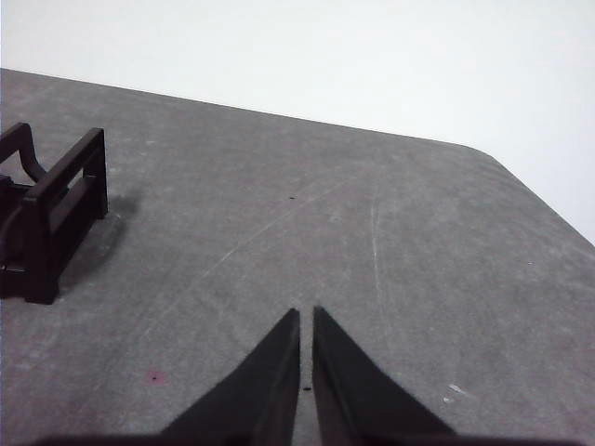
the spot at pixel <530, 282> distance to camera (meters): 0.409
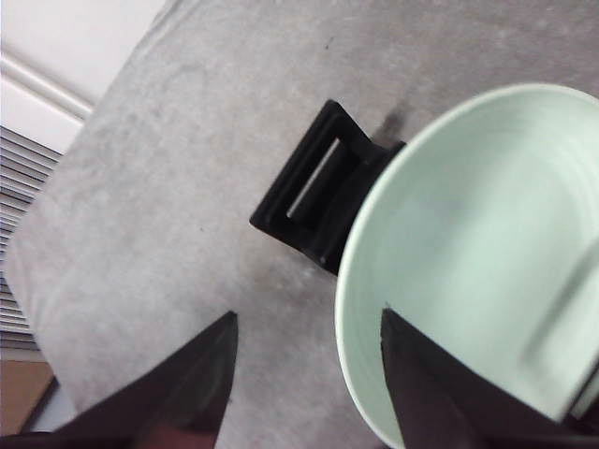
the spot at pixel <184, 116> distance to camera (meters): 0.542
